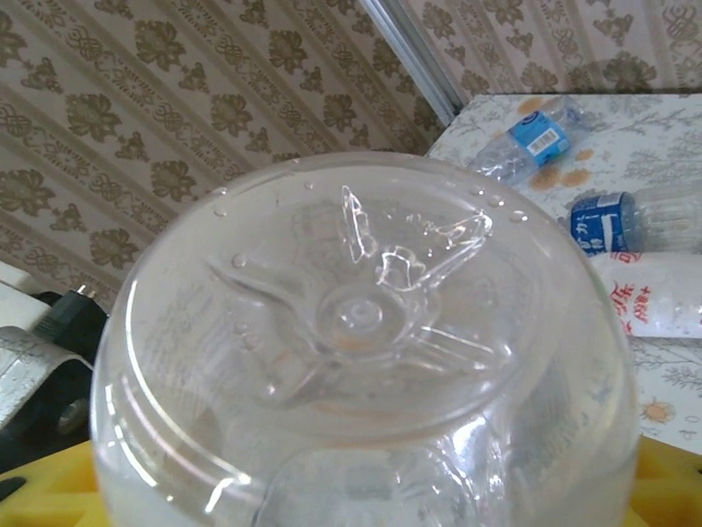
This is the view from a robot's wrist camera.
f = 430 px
What's the distance from my viewpoint to the surface at (666, 157)? (in cm) Roughly is fine. -> 47
Looking at this photo, what's the depth of the surface at (569, 58)? (in cm) Roughly is fine. -> 59
Is the surface at (13, 182) nearer the camera than the surface at (228, 124), or is it the reverse? -> surface at (13, 182)
Quick one: depth of the surface at (10, 166)? (in cm) Roughly is fine. -> 57
Depth of the surface at (679, 166) from the viewer? (in cm) Roughly is fine. -> 45
